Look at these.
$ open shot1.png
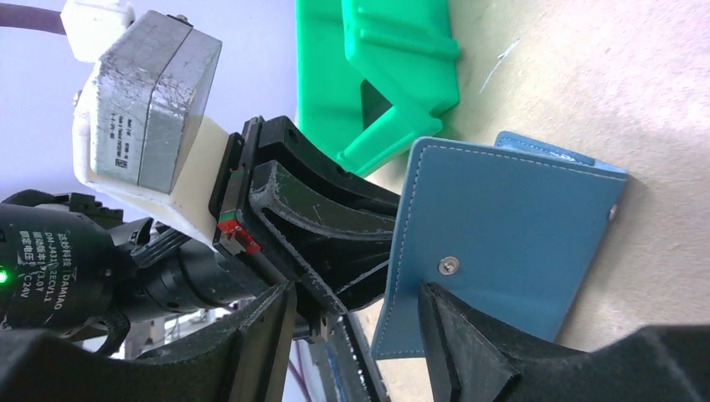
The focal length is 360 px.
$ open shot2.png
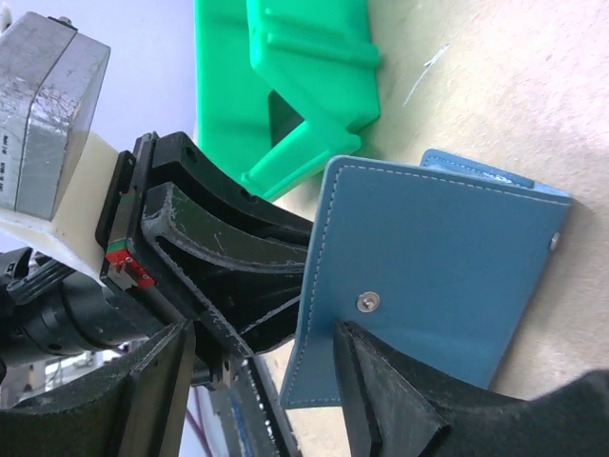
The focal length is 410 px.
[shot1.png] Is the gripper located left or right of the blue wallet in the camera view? left
